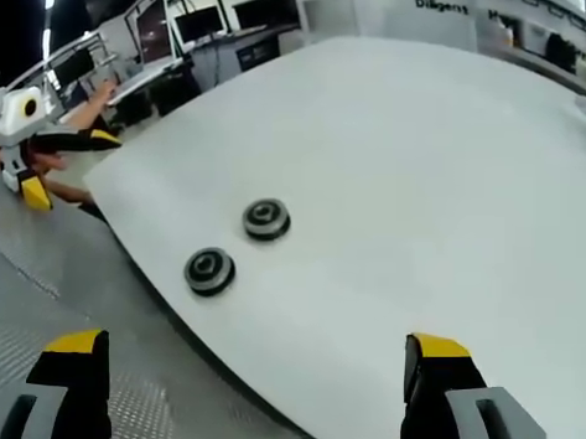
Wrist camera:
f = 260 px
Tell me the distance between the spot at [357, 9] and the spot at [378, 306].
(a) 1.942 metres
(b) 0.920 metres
(a)
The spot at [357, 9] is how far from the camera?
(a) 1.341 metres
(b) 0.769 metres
(a)
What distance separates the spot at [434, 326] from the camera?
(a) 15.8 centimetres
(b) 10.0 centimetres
(a)
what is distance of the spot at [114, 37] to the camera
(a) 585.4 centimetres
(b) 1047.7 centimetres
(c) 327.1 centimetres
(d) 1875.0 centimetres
(c)
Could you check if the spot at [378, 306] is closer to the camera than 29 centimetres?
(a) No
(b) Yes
(b)
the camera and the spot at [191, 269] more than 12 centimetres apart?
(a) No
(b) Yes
(b)
